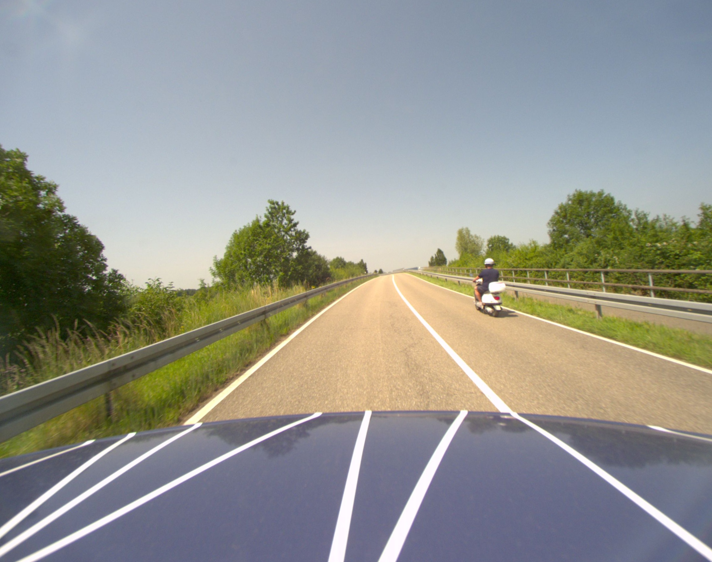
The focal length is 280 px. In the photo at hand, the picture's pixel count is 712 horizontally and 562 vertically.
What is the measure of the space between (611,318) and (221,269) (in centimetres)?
1894

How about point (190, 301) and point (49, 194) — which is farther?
point (190, 301)

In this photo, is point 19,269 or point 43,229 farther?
point 43,229

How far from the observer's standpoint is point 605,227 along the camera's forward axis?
15.5 m

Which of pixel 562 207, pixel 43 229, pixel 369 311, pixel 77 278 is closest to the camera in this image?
pixel 43 229

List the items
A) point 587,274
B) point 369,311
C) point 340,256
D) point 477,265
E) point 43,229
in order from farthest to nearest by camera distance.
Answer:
1. point 340,256
2. point 477,265
3. point 587,274
4. point 369,311
5. point 43,229

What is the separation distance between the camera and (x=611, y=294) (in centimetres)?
1135

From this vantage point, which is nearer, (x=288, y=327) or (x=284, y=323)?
(x=288, y=327)

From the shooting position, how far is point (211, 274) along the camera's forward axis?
18.8 meters

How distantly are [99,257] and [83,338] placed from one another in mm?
2707

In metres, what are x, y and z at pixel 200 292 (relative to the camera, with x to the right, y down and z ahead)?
(-7.16, 0.53, 13.45)

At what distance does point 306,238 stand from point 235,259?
486 cm

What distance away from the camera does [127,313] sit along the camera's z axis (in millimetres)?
7907

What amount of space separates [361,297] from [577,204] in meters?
14.0

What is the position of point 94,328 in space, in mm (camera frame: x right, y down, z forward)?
(-6328, 1149, 7241)

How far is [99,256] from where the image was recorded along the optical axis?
7.98 m

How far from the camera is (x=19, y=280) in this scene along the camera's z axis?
546 centimetres

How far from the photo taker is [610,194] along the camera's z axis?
1561cm

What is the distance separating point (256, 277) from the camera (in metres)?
19.9

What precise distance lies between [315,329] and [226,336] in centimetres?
306

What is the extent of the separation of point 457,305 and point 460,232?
42039mm

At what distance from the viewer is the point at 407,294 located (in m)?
16.4

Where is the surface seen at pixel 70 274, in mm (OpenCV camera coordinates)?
(-6435, -167, 6700)
